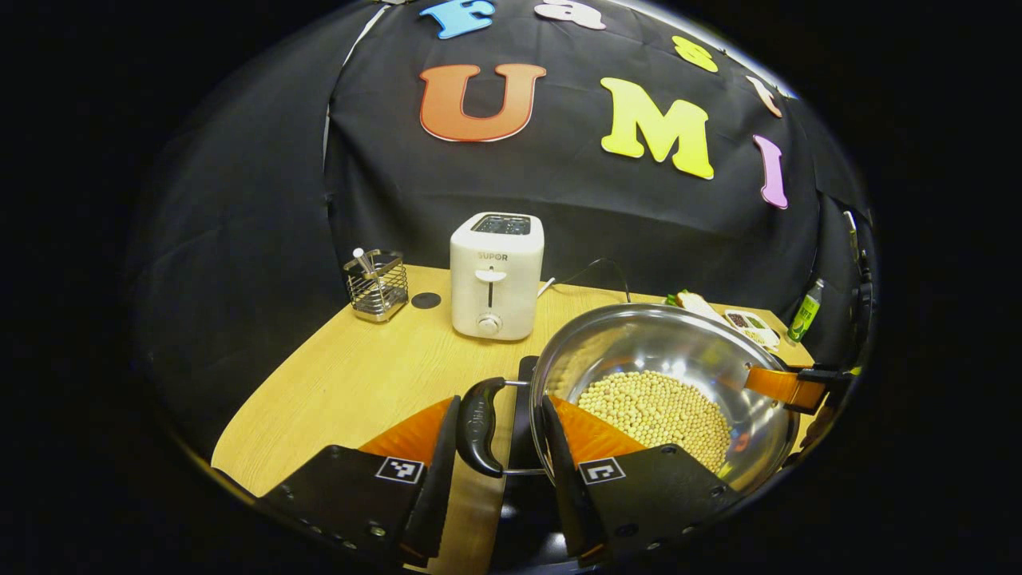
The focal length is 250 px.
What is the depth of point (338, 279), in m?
0.620
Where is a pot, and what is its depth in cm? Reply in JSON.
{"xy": [626, 336], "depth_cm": 23.4}
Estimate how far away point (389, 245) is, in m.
0.641
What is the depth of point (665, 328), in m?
0.233
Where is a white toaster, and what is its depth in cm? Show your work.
Pixel: (498, 240)
Edges: (450, 272), (540, 278)
Size in pixels = sqrt((540 - 450)**2 + (278 - 272)**2) = 90 px
Real size ~ 11.7 cm
Depth = focal length * real size / size in pixels = 250 * 11.7 / 90 = 32.5 cm
